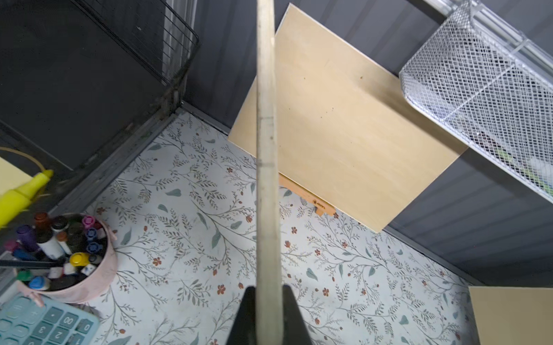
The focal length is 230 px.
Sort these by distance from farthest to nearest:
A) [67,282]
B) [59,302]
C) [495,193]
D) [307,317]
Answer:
1. [495,193]
2. [307,317]
3. [59,302]
4. [67,282]

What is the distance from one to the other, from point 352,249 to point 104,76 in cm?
60.9

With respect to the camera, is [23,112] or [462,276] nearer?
[23,112]

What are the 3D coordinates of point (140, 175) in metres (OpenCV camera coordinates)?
(-0.290, 0.006, 0.482)

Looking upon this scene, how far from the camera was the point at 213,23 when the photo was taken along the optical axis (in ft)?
1.606

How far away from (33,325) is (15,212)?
0.261 meters

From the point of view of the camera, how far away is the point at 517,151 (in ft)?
1.216

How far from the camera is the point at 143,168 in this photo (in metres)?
0.492

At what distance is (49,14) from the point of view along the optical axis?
21.6 cm

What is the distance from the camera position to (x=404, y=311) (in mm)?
593

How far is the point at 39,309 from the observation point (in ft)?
1.034

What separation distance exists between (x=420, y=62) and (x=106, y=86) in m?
0.444

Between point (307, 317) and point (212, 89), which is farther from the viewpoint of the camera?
point (212, 89)

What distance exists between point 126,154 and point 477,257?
1.001 metres

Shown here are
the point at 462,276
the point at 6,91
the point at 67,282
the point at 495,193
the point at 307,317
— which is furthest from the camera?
the point at 462,276

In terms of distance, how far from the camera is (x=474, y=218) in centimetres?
62.6

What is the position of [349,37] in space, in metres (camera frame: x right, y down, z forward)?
(0.137, -0.239, 0.437)

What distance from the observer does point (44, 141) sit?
184mm

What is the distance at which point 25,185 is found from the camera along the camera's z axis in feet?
0.553

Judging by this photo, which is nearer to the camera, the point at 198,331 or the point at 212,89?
the point at 198,331

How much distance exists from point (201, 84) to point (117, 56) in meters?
0.370

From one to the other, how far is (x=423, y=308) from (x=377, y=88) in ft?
1.766

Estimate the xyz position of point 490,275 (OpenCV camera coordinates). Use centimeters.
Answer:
(66.0, 29.7, 75.4)
